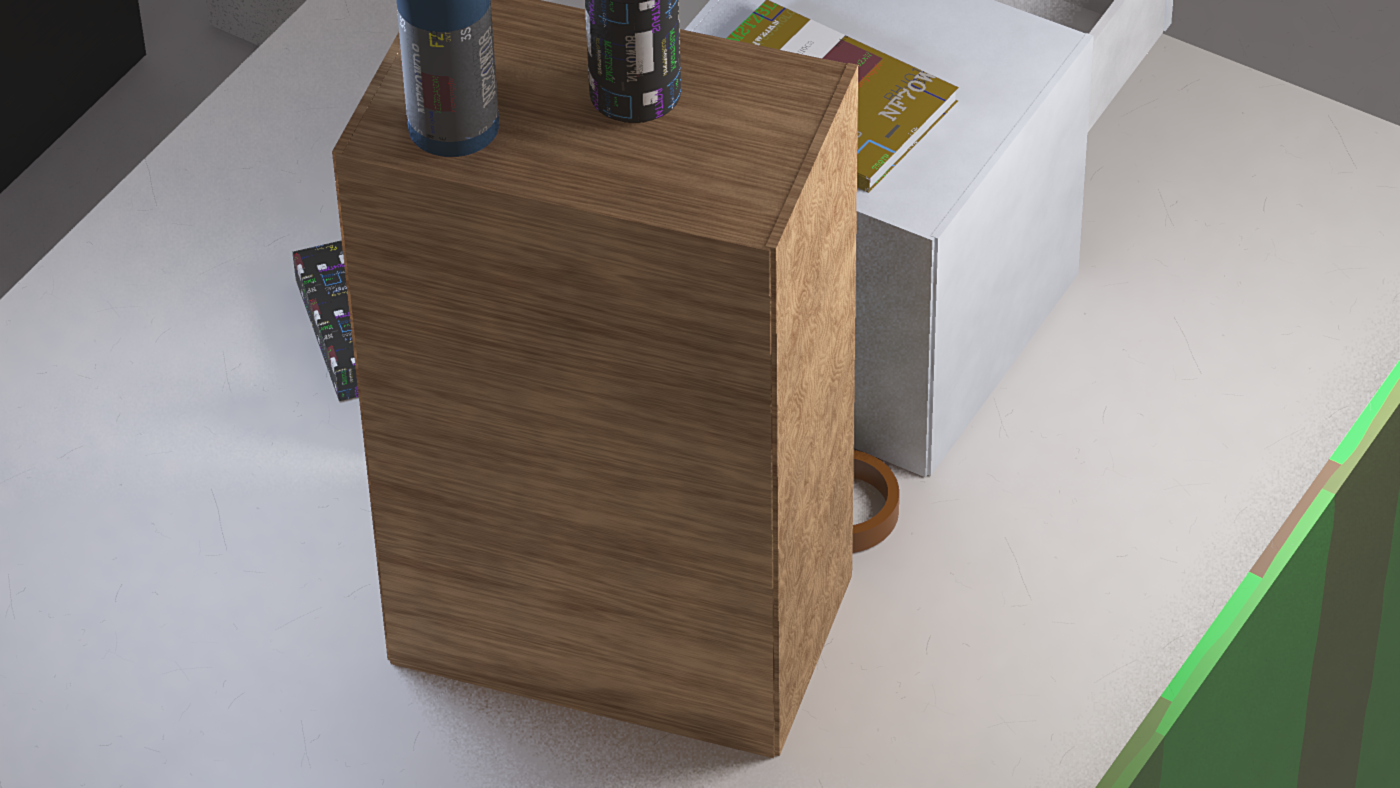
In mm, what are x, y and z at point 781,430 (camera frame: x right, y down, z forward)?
(59, 27, 3163)

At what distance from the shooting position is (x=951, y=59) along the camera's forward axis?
3.565m

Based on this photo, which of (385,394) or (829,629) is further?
(829,629)

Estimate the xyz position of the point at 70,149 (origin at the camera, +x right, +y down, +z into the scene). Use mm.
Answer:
(-728, -283, 5018)

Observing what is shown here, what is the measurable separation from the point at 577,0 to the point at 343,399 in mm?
545

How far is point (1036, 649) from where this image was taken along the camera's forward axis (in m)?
3.495

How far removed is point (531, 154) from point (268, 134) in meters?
0.887

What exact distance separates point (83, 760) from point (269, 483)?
1.050 feet

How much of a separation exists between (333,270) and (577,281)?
2.271 feet

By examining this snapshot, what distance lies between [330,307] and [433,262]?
60.0 centimetres

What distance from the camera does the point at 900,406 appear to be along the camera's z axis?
357.9 cm

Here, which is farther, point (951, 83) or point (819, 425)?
point (951, 83)

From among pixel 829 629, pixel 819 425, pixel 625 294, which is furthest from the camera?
pixel 829 629

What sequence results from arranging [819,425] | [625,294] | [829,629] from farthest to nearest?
[829,629], [819,425], [625,294]

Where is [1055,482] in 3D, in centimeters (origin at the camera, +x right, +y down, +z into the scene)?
(29.6, 7.4, 361.9)

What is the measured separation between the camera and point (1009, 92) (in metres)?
3.537

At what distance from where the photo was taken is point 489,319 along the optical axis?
10.364ft

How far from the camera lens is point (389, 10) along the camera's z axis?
4040 mm

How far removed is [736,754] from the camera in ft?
11.243

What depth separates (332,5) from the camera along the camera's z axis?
4046 millimetres

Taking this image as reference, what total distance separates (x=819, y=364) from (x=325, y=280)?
0.653 m

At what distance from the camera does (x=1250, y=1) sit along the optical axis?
515.8 cm
